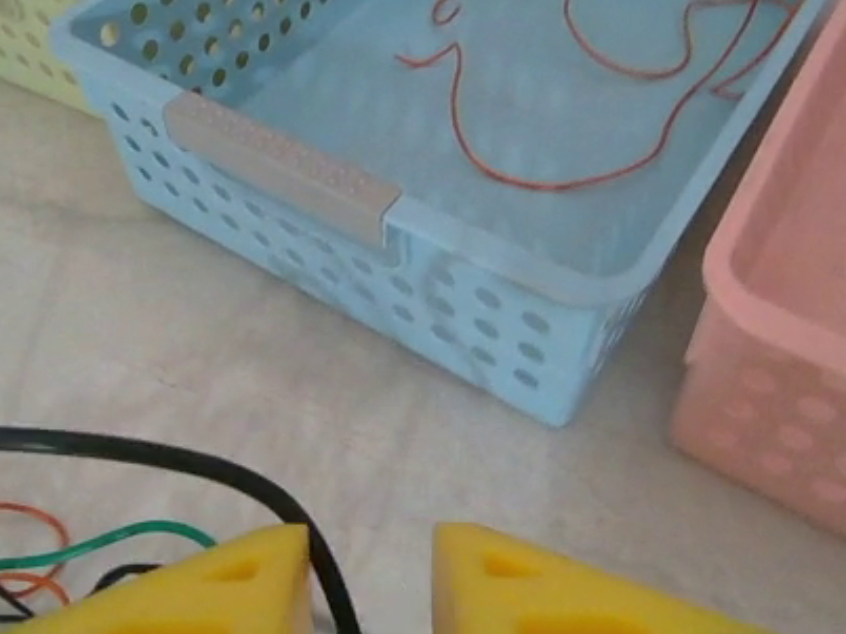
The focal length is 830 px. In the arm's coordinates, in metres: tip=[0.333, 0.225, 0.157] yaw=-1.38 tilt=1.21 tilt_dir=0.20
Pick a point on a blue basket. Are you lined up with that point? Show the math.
Blue basket: pixel (276, 159)
Spot straight below the gripper: below the picture
Gap right in the picture ≈ -0.026 m
Gap up in the picture ≈ 0.136 m
Picture right, in the arm's axes = (cos(yaw), sin(yaw)) = (cos(-1.38), sin(-1.38)) = (0.190, -0.982)
Picture up, in the arm's axes = (-sin(yaw), cos(yaw)) = (0.982, 0.190)
Move = gap right × picture right + gap up × picture up = -0.026 × (0.190, -0.982) + 0.136 × (0.982, 0.190) = (0.129, 0.051) m
Target = tip + move = (0.333, 0.225) + (0.129, 0.051) = (0.462, 0.276) m
Length of the move = √(0.129² + 0.051²) = 0.139 m
Lined up (within 0.02 m)? 0.139 ≥ 0.02, so no
